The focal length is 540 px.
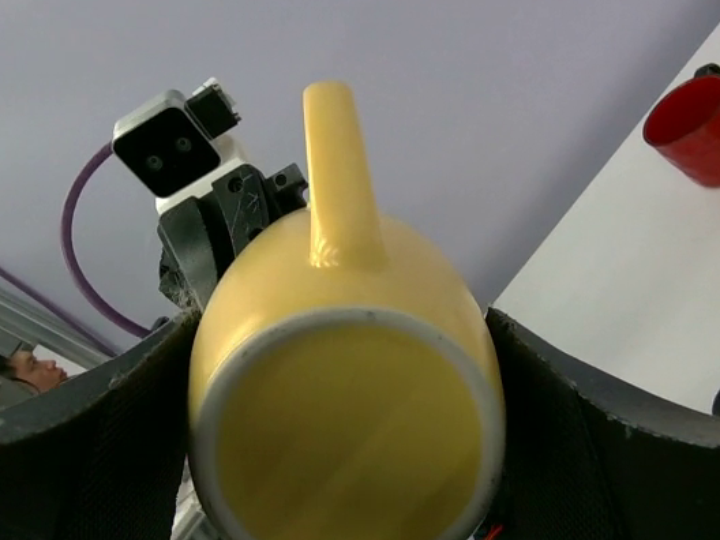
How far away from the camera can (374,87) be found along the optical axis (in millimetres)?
724

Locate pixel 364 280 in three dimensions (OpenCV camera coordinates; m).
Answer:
(0.001, 0.002, 0.099)

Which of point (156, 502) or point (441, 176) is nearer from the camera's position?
point (156, 502)

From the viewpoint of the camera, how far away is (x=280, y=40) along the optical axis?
68.6 centimetres

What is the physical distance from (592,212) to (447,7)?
33.7 centimetres

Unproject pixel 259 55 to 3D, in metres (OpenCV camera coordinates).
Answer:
(-0.132, -0.284, 0.688)

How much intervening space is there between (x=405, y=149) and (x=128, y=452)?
0.703m

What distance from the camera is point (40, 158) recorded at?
0.692 metres

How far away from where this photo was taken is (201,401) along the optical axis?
0.096 metres

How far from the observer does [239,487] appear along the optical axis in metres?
0.100

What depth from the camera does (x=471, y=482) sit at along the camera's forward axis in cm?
10.2

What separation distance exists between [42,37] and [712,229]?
80.0 cm

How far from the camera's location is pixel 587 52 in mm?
750

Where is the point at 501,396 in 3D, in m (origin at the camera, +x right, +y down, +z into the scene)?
(0.027, 0.024, 0.102)

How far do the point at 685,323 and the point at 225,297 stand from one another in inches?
20.34

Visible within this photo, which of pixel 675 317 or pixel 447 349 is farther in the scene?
pixel 675 317

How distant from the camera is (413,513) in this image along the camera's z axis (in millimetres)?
105

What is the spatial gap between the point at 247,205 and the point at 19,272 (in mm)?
657

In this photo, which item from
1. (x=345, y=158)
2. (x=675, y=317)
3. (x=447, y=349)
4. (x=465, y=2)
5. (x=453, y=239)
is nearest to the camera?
(x=447, y=349)

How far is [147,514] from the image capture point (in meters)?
0.104

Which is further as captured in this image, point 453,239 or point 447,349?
point 453,239

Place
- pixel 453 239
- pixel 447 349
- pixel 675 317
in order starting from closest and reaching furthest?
pixel 447 349 → pixel 675 317 → pixel 453 239

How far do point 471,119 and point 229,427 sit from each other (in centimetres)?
72.9
